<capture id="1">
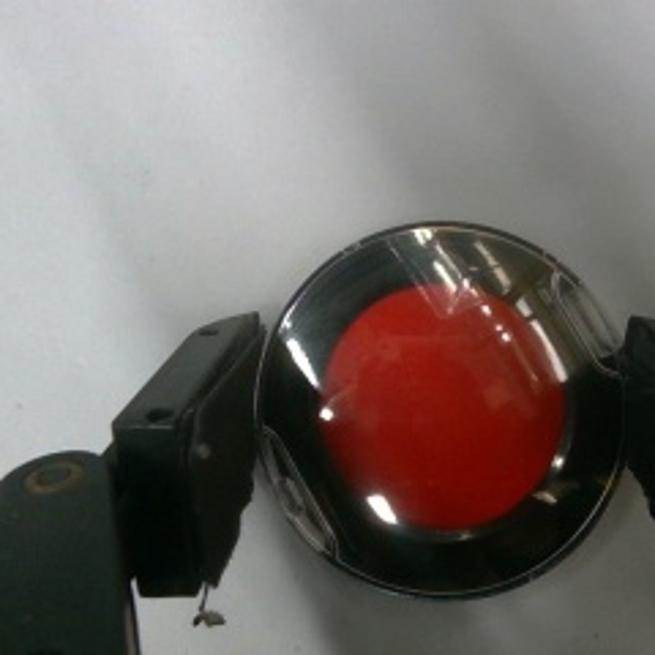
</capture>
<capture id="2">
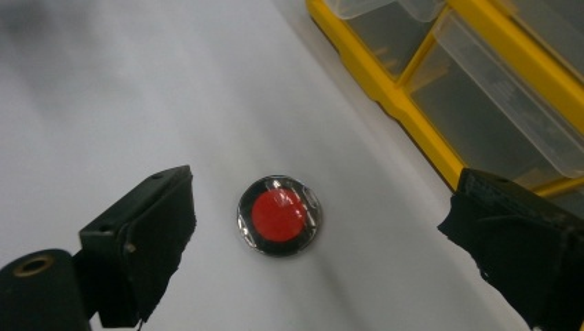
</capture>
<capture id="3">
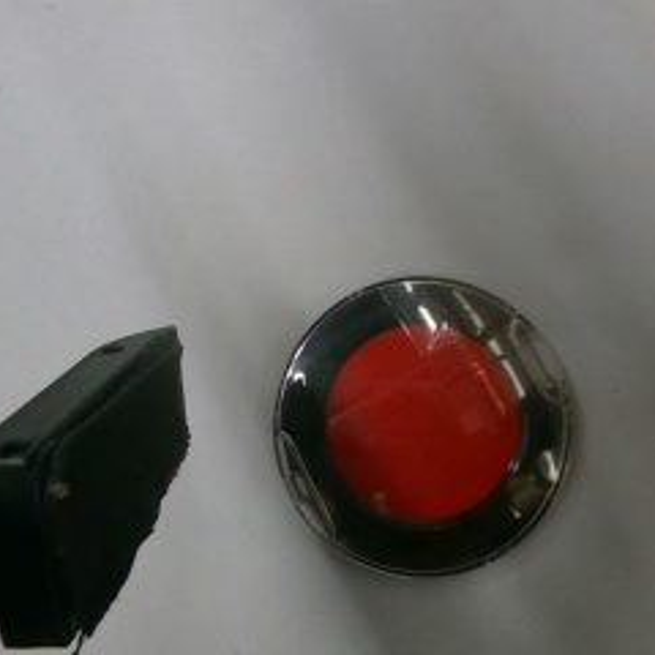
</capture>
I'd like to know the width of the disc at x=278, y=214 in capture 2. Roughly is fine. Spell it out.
Six centimetres.
